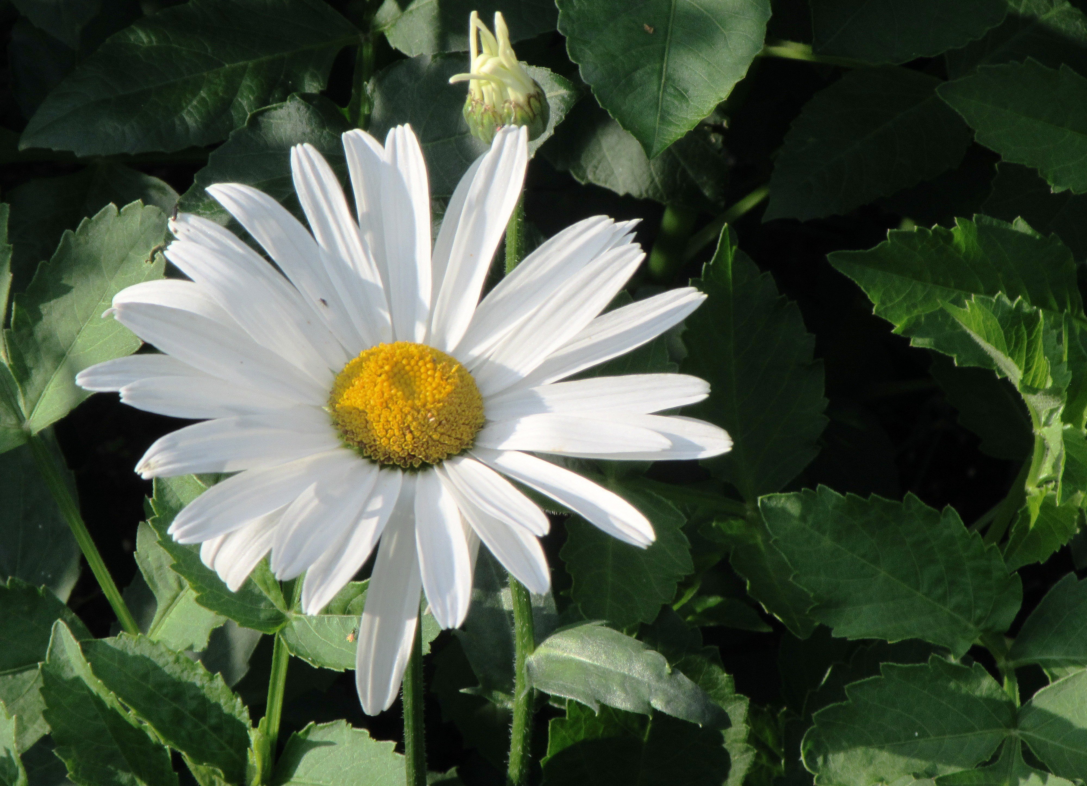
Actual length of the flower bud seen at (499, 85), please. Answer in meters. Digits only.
0.018
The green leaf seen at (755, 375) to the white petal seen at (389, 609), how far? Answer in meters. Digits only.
0.072
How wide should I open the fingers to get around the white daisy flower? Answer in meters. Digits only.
0.080
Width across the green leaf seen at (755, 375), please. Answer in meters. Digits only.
0.020
